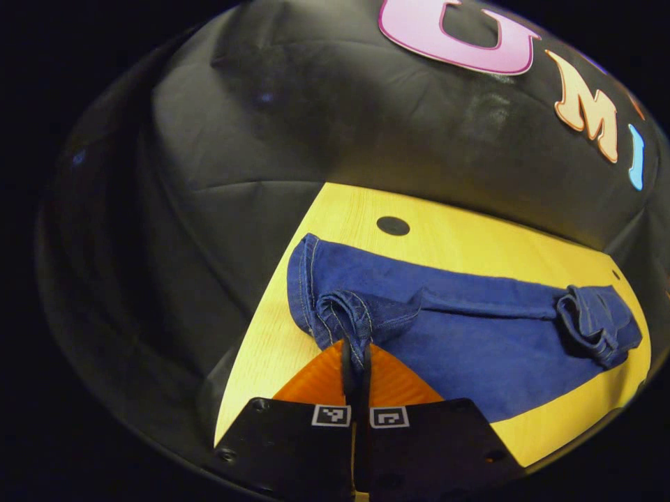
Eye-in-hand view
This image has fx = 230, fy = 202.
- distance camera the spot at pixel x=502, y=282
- 0.23 metres
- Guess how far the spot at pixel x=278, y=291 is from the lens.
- 0.22 metres
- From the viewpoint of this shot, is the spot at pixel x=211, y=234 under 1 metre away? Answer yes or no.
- yes
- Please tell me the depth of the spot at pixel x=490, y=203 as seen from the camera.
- 0.37 metres
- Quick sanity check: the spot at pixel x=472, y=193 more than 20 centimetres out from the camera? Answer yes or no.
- yes
